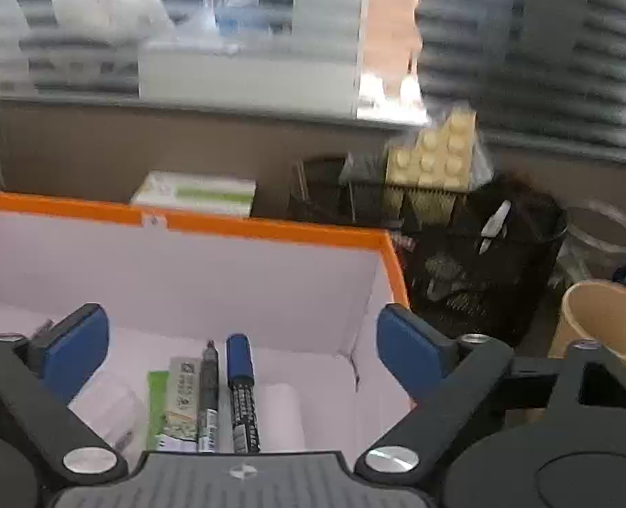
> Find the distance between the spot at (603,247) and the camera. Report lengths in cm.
roughly 37.0 centimeters
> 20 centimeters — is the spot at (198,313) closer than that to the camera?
no
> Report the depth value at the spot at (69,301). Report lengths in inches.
roughly 13.7 inches
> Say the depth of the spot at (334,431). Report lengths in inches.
roughly 12.2 inches
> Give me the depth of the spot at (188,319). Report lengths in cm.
roughly 34.9 centimeters
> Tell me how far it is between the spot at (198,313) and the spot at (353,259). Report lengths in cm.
roughly 11.3 centimeters
